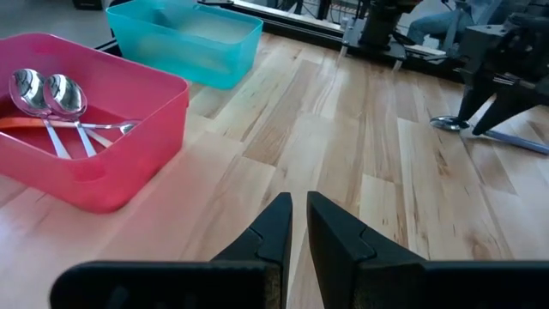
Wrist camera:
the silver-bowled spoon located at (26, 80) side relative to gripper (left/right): left
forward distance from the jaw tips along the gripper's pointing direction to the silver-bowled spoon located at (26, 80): 17.4 cm
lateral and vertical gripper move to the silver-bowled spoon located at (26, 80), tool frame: 24.9 cm to the left; 3.5 cm up
